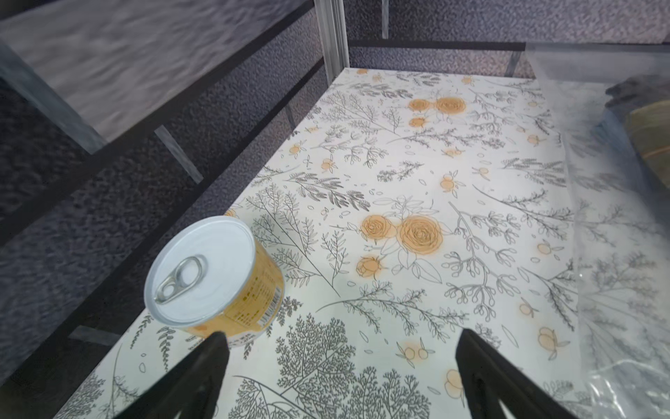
width (the tin can): 94 millimeters
